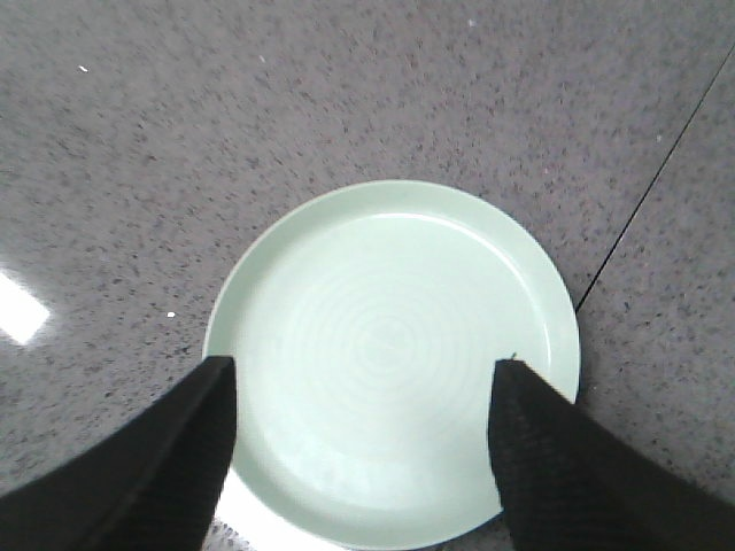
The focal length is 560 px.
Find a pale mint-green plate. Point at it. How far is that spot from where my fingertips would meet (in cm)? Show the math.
Where the fingertips would meet: pixel (366, 398), depth ≈ 12.0 cm
Pale mint-green plate: pixel (369, 315), depth ≈ 31.9 cm
Forward = object depth − fingertip depth = 31.9 − 12.0 = 19.9 cm
Right of the fingertips ≈ 0.2 cm
Down from the fingertips ≈ 0.3 cm
Total distance = √(forward² + right² + down²) = √(19.9² + 0.2² + 0.3²) = 19.9 cm
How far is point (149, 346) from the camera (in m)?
0.330
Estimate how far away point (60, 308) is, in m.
0.351
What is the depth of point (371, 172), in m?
0.364
